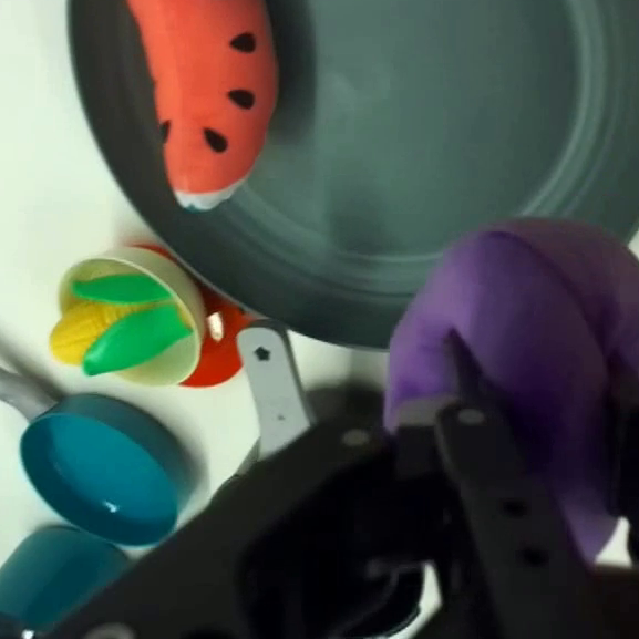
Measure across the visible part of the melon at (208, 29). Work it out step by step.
Real size ≈ 5.0 cm
Edge pixels: (143, 46), (267, 15)
Apparent size = √((267 − 143)² + (46 − 15)²) = 128 px
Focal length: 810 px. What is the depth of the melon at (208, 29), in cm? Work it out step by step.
Depth = focal length × real size / apparent size = 810 × 5.0 / 128 = 31.6 cm
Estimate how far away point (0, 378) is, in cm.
51.6
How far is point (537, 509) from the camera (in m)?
0.097
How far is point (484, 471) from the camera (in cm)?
10.6
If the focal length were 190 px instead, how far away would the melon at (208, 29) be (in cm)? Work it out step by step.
Depth = focal length × real size / apparent size = 190 × 5.0 / 128 = 7.4 cm
